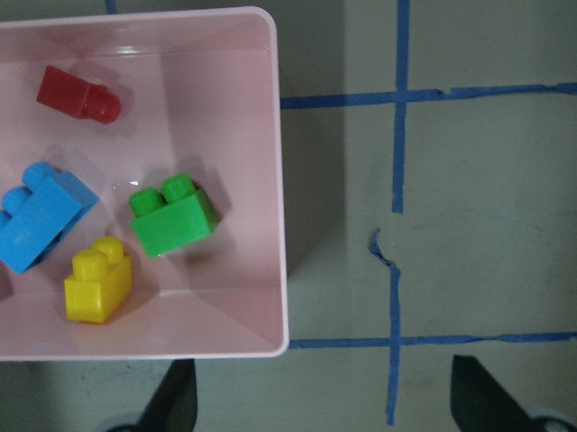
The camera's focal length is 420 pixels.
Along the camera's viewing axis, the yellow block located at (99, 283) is 14.0 inches out.
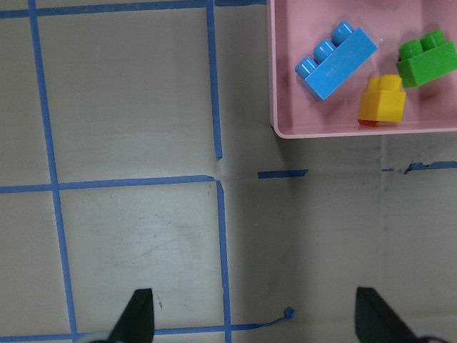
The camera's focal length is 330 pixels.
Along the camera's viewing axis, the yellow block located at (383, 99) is 16.0 inches out.
